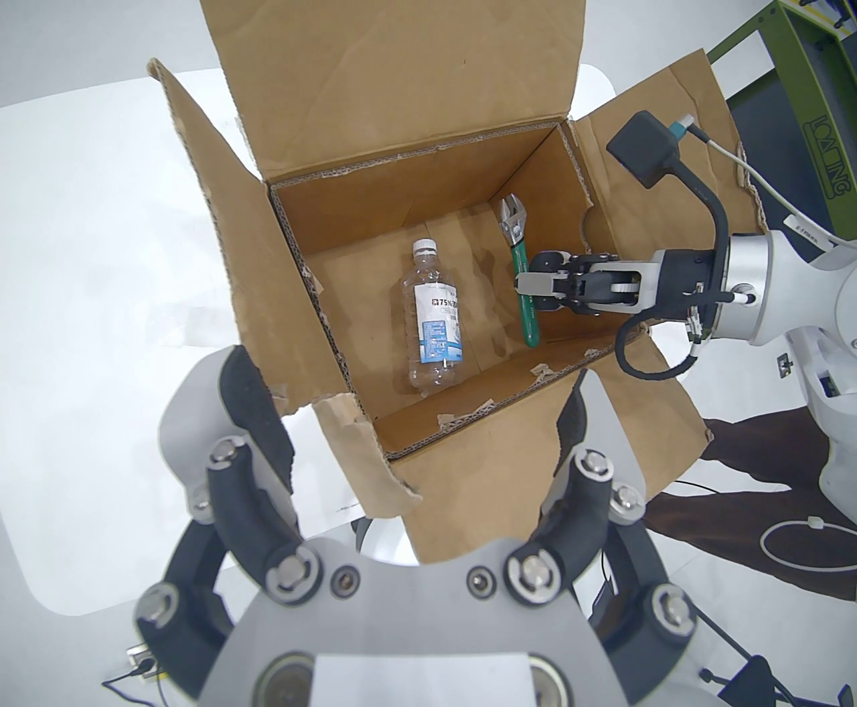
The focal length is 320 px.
Next: overall length of the bottle.
[A] 11.8 centimeters [B] 7.4 centimeters [C] 18.8 centimeters
Answer: [C] 18.8 centimeters
how wide the bottle is?
[A] 6.1 centimeters [B] 12.1 centimeters [C] 23.8 centimeters
Answer: [A] 6.1 centimeters
How long does the blue-and-white label measure from end to end?
[A] 13.2 centimeters [B] 9.0 centimeters
Answer: [B] 9.0 centimeters
